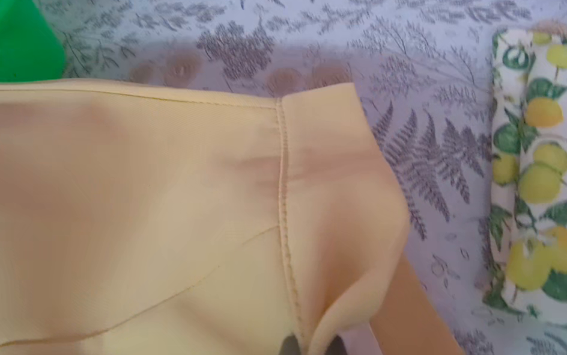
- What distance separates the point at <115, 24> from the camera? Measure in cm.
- 44.1 centimetres
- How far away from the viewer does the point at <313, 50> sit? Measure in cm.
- 35.3 centimetres
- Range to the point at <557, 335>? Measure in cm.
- 22.6 centimetres
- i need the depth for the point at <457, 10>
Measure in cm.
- 32.7 centimetres
